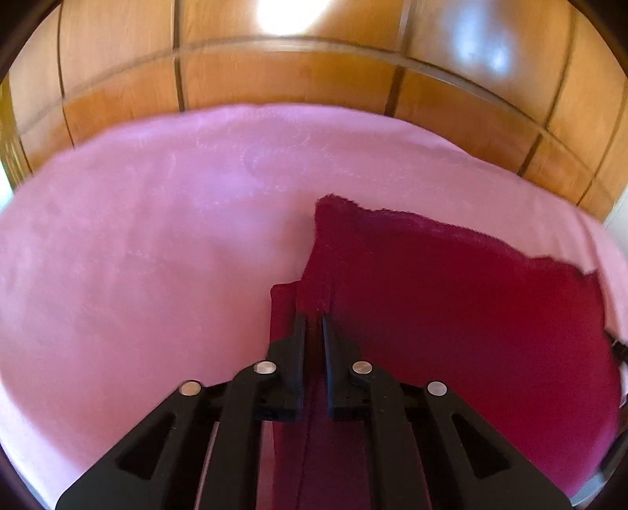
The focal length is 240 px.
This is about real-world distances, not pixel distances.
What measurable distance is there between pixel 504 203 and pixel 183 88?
58.7 centimetres

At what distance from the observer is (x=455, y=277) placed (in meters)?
0.152

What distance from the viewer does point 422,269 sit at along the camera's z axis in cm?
15.4

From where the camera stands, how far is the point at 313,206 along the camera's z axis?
0.661 ft

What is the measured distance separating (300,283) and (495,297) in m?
0.142

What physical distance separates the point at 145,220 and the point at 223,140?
0.152 metres

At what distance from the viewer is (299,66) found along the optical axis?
31.4cm

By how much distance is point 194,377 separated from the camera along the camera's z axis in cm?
10.9

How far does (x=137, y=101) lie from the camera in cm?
32.2

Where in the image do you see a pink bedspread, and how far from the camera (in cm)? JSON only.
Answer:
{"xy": [137, 275], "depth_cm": 14.1}

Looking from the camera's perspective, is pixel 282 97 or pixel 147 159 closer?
pixel 147 159

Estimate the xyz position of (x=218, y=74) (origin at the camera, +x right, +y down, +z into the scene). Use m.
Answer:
(-0.180, -0.341, 0.316)

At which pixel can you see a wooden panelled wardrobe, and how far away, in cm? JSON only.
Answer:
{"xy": [294, 75], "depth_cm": 32.7}

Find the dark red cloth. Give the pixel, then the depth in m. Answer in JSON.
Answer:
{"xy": [451, 314], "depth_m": 0.134}

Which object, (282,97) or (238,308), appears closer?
(238,308)

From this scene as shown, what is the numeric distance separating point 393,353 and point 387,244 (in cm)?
7.7

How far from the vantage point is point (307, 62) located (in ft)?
1.008

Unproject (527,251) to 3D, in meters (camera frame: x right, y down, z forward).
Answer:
(0.250, -0.013, 0.210)

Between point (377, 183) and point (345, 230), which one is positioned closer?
point (345, 230)

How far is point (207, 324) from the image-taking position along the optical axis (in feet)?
0.425
